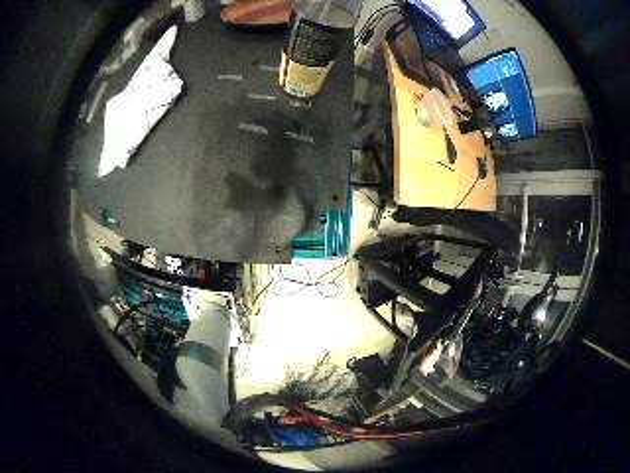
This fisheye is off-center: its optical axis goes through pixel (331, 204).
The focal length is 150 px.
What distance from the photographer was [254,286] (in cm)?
94.7

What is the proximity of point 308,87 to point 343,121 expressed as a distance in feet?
0.304

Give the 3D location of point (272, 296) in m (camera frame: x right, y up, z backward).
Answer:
(-0.491, -0.760, -0.985)

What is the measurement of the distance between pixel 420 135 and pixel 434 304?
64.1 centimetres

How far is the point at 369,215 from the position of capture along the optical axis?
1266 millimetres

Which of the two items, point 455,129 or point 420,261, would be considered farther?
point 420,261

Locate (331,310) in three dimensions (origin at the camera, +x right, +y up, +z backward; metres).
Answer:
(-0.027, -1.011, -1.163)

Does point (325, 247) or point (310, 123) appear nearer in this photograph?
point (310, 123)

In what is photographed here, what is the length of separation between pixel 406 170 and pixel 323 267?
40.46 inches

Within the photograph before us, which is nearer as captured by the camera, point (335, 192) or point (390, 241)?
point (335, 192)

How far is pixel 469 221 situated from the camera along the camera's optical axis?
1.519 ft

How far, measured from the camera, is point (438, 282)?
1703 millimetres

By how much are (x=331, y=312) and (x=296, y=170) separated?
142.7 cm

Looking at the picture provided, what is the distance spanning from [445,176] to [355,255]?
3.220 feet

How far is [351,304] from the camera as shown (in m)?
1.236

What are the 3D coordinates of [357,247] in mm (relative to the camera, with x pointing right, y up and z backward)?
(194, -400, -1224)

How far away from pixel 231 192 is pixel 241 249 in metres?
0.090

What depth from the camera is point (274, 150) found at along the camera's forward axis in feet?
0.727

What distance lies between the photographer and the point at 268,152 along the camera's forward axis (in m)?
0.218

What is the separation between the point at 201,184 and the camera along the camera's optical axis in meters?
0.178

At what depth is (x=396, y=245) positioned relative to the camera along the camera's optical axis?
113.0 centimetres

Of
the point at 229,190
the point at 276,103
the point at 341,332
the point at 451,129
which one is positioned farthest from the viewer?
the point at 341,332

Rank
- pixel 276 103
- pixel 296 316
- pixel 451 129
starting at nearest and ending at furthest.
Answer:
pixel 276 103
pixel 451 129
pixel 296 316
